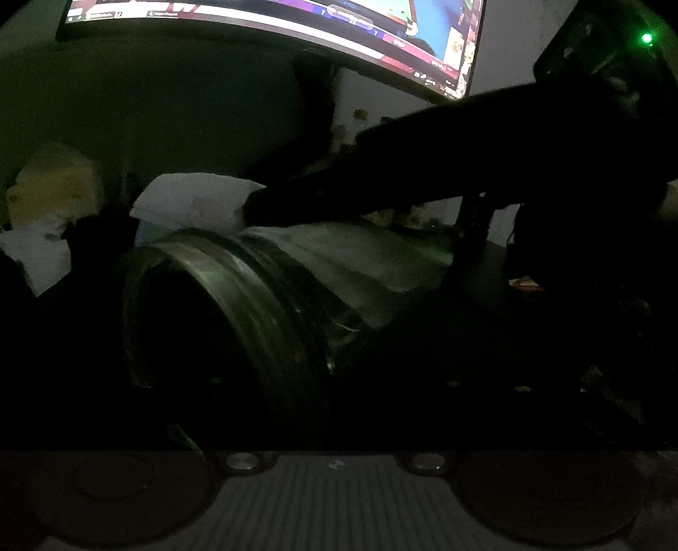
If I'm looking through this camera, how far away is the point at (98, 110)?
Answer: 376 millimeters
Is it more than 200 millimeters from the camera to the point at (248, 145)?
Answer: Yep
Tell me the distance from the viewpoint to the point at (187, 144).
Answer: 474 millimeters
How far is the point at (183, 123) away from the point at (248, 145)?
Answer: 128 millimeters
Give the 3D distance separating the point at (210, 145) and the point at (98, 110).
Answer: 238 millimeters
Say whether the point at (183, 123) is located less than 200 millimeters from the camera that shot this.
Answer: Nope
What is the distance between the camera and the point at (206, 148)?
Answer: 490 millimeters
